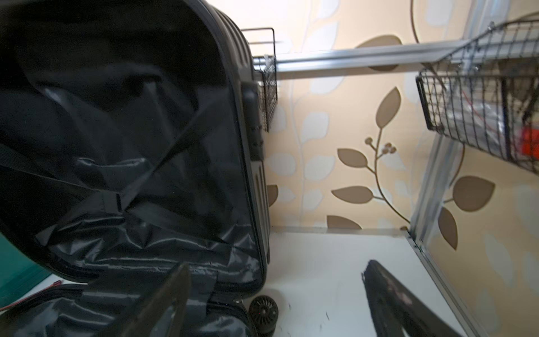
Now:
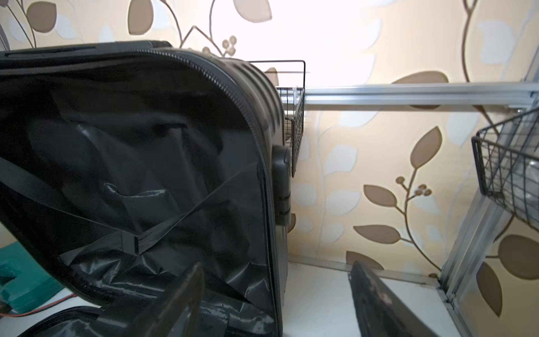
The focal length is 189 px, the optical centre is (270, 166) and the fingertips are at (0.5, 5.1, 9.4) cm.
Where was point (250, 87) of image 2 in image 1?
[219, 19]
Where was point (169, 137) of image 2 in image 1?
[144, 94]
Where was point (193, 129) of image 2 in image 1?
[167, 82]
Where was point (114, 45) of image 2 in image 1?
out of view
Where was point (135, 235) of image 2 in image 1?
[117, 192]
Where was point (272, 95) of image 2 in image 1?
[241, 40]
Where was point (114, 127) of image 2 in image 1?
[85, 86]
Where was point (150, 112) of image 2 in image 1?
[122, 62]
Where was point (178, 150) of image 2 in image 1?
[154, 106]
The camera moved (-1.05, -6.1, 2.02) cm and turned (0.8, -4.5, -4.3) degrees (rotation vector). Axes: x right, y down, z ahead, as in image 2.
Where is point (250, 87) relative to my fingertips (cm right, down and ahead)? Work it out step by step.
In image 1: (219, 19)
Lens distortion: small, but non-square pixels can throw off triangulation
Depth by eye ≈ 12.5 cm
Right of the camera ≈ -1.3 cm
Down from the camera ≈ -4.9 cm
Offset = (right, down, depth) − fingertips = (-1.3, -4.9, 12.5) − (0.5, 5.1, 9.4) = (-1.8, -10.0, 3.1) cm
Between the fingers? no
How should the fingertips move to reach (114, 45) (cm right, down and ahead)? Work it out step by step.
In image 1: out of view, so can't triangulate
Depth by eye ≈ 12.3 cm
Right of the camera ≈ -10.2 cm
Down from the camera ≈ -7.3 cm
Offset = (right, down, depth) − fingertips = (-10.2, -7.3, 12.3) − (0.5, 5.1, 9.4) = (-10.7, -12.4, 2.9) cm
Between the fingers? no
